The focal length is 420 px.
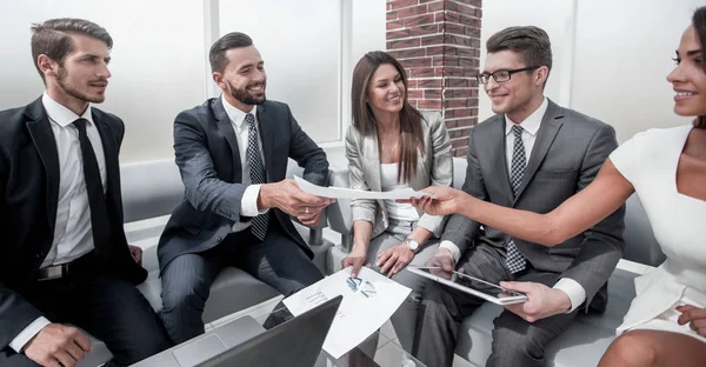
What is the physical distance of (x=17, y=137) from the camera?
145cm

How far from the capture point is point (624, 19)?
10.7 ft

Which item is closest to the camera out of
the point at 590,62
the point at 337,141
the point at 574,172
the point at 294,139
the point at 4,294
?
the point at 4,294

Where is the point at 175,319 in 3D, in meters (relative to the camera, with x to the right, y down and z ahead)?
(-0.66, 0.51, 1.58)

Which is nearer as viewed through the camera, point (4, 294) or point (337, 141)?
point (4, 294)

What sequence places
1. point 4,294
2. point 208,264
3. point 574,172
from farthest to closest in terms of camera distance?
1. point 208,264
2. point 574,172
3. point 4,294

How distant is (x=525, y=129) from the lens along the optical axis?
1.68m

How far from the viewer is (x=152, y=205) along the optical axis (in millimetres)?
2135

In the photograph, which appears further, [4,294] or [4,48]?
[4,48]

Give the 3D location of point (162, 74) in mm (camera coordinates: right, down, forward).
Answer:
(-1387, -794, 3070)

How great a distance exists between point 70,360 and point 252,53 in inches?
58.5

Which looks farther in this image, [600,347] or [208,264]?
[208,264]

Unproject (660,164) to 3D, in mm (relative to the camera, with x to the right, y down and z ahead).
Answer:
(890, -56, 1217)

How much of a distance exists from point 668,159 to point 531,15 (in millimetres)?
2904

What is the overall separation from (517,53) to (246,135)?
126 cm

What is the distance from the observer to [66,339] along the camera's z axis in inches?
48.2

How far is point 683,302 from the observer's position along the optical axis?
1156 millimetres

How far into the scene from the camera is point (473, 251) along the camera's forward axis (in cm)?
179

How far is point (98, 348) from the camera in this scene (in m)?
1.45

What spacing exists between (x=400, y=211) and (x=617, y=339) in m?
1.14

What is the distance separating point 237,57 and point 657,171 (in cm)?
177

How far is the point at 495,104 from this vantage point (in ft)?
5.69

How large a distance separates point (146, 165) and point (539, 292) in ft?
6.42
